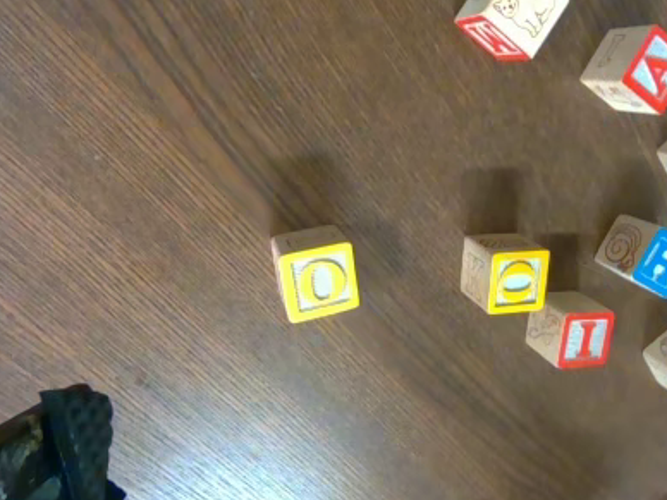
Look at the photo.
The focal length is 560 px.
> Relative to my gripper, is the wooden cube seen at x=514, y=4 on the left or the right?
right
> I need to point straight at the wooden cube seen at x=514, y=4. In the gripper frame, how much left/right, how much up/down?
right 2.1 inches; up 2.0 inches
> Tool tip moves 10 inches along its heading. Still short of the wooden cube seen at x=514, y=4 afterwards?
no
